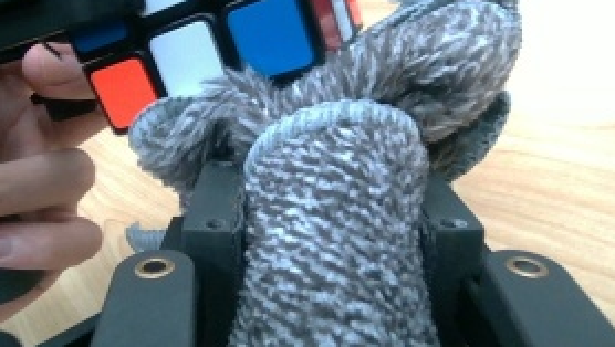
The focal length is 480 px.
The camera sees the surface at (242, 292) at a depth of 2.9 inches.
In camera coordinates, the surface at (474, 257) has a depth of 3.1 inches.
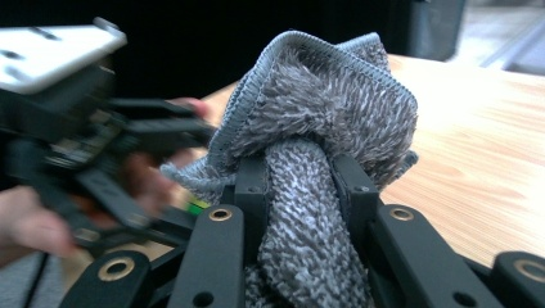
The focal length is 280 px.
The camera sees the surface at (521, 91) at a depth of 14.4 inches.
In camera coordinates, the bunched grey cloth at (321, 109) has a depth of 3.8 inches.
